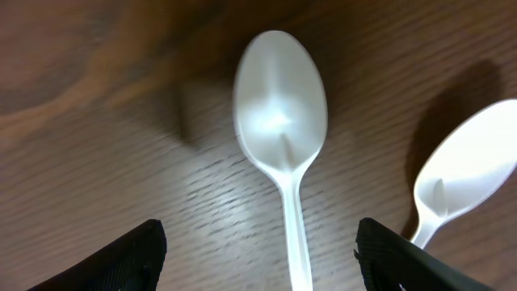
Prompt: Does the hand's line of travel pass the white spoon @ [469, 166] at a distance of 0.05 metres or less? Return a boolean.
Response: false

Prompt: State the gripper-frame displacement from the fingertips to the white handle @ [300, 274].
Response: right: 0.026 metres; down: 0.058 metres; forward: 0.033 metres

Prompt: How far ahead of the fingertips, in the direction they point, is the white spoon @ [469, 166]?
Response: 0.035 metres

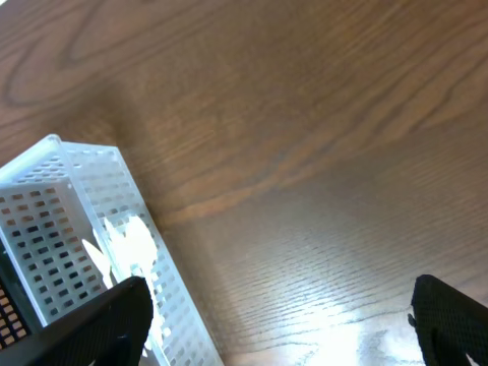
Prompt: How far ahead of the fingertips, in the direction they point, is the white basket @ [62, 192]?
Response: 0.298 metres

